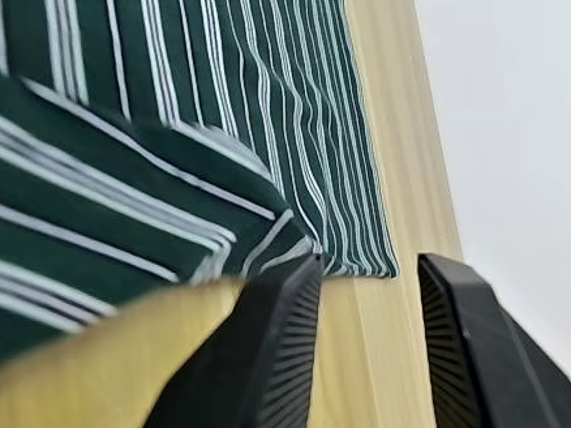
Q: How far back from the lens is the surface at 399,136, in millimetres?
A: 480 millimetres
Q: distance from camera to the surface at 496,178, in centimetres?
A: 61.4 centimetres
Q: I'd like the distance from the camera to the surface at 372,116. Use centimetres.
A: 41.3 centimetres
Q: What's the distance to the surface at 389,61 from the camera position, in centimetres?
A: 50.6 centimetres
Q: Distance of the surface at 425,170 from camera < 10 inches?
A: No
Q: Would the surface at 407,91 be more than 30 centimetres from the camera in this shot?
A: Yes
